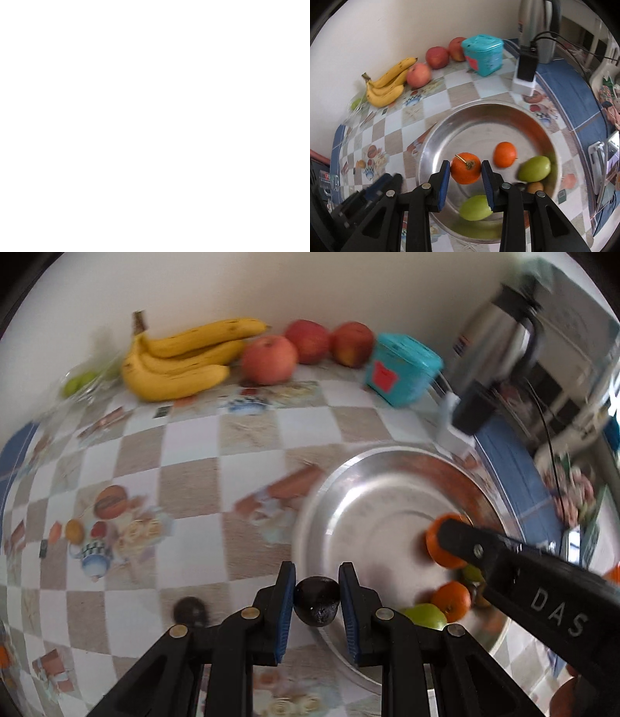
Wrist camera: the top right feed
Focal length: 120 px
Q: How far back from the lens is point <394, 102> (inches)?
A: The camera is 12.5 inches from point <394, 102>.
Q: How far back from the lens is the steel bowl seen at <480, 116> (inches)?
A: The camera is 8.5 inches from the steel bowl seen at <480, 116>.
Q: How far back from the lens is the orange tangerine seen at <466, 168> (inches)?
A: The camera is 4.6 inches from the orange tangerine seen at <466, 168>.
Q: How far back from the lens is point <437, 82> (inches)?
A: The camera is 11.9 inches from point <437, 82>.
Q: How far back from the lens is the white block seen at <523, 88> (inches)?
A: The camera is 8.5 inches from the white block seen at <523, 88>.
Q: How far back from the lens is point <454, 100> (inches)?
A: The camera is 10.2 inches from point <454, 100>.
